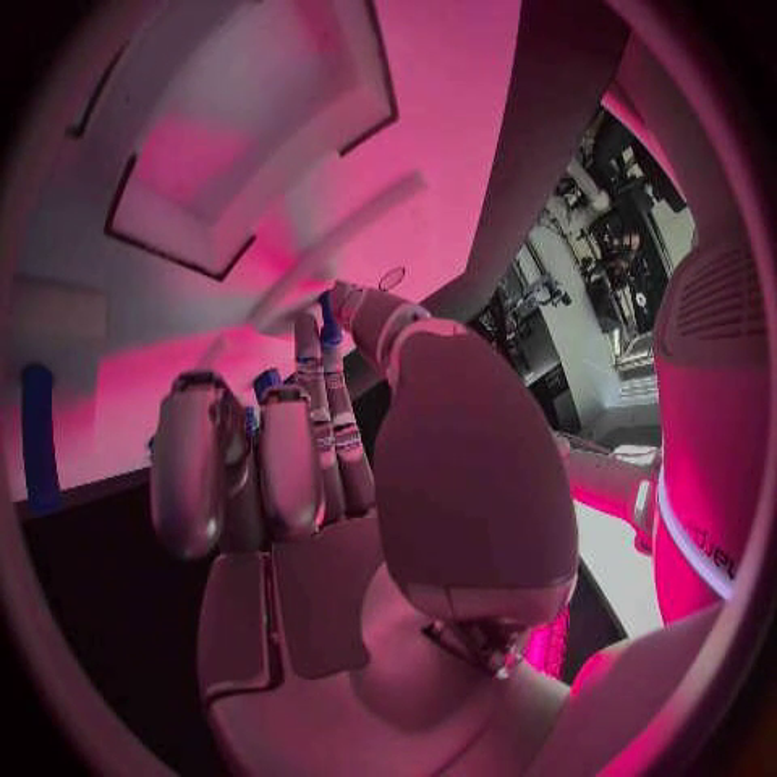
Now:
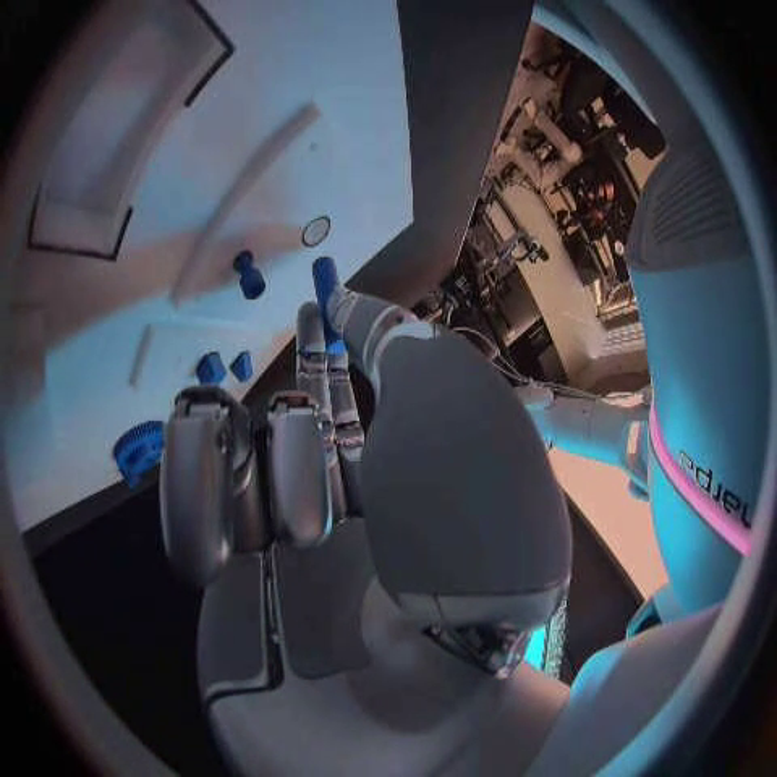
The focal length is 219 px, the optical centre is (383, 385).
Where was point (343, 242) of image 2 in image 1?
[409, 288]
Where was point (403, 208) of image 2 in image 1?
[461, 259]
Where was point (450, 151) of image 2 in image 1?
[510, 216]
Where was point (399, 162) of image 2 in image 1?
[469, 225]
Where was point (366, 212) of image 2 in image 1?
[432, 264]
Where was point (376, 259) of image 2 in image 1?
[426, 302]
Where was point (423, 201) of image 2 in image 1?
[477, 256]
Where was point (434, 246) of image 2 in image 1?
[474, 292]
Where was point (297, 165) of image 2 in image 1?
[395, 220]
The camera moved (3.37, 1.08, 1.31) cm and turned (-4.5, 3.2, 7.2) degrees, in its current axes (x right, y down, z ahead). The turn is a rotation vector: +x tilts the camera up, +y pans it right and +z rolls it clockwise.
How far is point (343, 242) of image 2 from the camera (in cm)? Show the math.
Match in image 1: (409, 288)
Lens distortion: too large to triangulate
Depth ≈ 16.1 cm
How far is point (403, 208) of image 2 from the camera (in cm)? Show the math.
Match in image 1: (461, 259)
Lens distortion: too large to triangulate
Depth ≈ 17.8 cm
